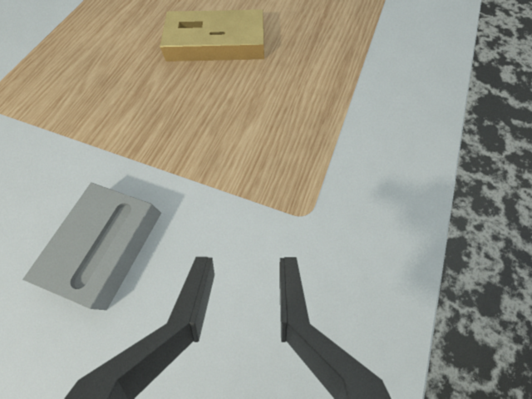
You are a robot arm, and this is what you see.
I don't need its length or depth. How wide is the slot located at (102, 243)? 12 millimetres
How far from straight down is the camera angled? 24 deg
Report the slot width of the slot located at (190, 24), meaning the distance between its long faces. 10 millimetres
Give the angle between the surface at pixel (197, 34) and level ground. 0 deg
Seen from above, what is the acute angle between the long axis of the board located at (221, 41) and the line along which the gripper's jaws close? 2 deg
